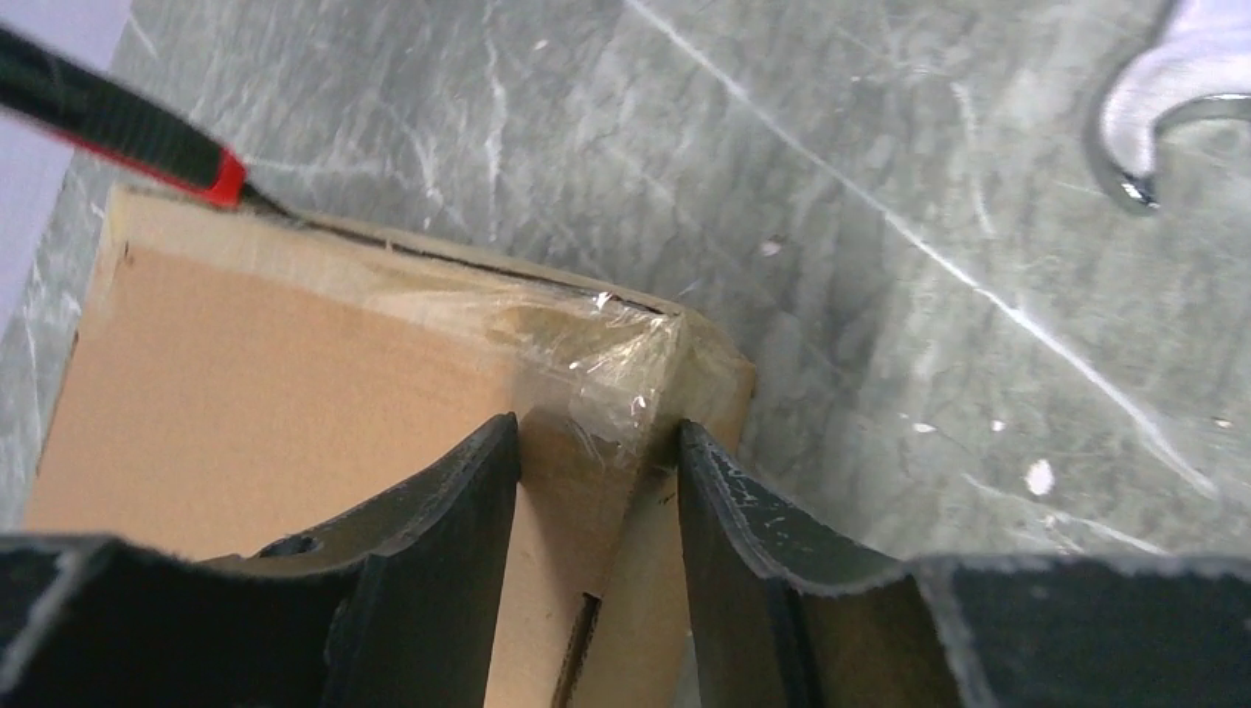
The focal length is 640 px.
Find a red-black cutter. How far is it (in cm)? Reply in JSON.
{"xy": [133, 134], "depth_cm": 14.9}
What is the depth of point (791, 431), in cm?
18.5
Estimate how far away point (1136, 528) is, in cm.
14.6
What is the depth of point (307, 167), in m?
0.307
